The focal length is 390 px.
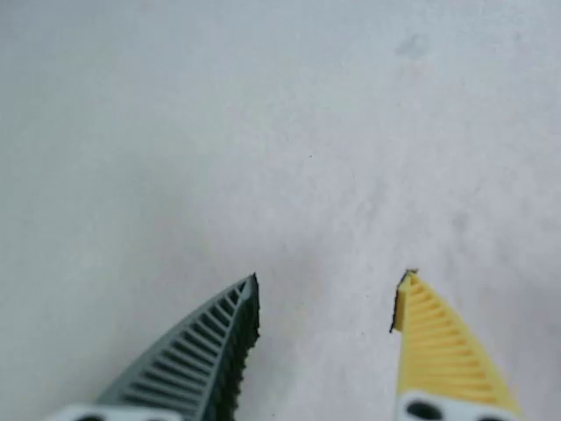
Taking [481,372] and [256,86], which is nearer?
[481,372]

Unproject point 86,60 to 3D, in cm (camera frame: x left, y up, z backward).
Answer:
(13.7, 10.6, -27.9)

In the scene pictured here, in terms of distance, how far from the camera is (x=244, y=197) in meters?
0.213

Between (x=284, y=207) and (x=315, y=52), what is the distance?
120 mm

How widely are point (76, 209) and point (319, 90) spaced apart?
15.8 cm

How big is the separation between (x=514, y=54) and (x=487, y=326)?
0.174 meters

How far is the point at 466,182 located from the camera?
0.206 metres

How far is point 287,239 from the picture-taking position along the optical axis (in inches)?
7.85

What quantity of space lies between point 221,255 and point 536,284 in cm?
14.7

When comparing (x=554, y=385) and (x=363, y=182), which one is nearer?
(x=554, y=385)

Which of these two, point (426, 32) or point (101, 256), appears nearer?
point (101, 256)

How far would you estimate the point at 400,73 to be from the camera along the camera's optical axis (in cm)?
24.8

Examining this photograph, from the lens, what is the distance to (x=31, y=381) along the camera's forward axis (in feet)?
0.578

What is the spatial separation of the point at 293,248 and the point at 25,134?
187mm

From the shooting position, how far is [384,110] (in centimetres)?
23.5

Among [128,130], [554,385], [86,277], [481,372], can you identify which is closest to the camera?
[481,372]

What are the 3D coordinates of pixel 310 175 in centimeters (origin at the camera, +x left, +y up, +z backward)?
(-1.6, 2.0, -21.7)

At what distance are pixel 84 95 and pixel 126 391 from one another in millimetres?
237

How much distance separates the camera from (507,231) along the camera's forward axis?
0.192 meters

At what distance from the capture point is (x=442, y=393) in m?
0.074

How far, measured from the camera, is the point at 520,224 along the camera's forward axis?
0.193m

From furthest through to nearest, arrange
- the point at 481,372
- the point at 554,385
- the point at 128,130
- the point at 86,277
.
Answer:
the point at 128,130
the point at 86,277
the point at 554,385
the point at 481,372

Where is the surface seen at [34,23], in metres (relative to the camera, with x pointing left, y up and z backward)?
(0.192, 0.148, -0.308)
